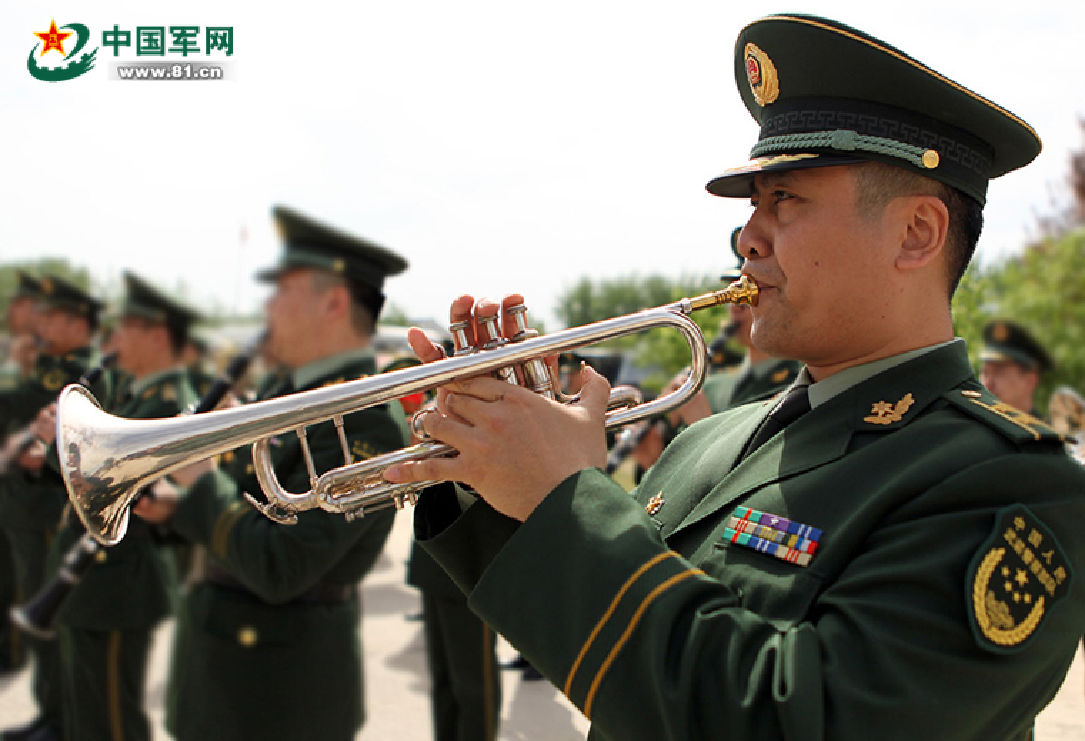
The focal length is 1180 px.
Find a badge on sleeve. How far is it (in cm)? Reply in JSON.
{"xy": [1015, 581], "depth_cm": 73.3}
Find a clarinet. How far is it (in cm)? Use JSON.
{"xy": [87, 546], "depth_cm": 173.8}
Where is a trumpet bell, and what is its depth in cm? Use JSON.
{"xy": [97, 463], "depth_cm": 96.3}
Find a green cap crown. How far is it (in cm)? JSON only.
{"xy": [864, 109], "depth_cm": 86.5}
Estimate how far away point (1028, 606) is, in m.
0.736
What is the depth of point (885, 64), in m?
0.857
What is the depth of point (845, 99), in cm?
87.3
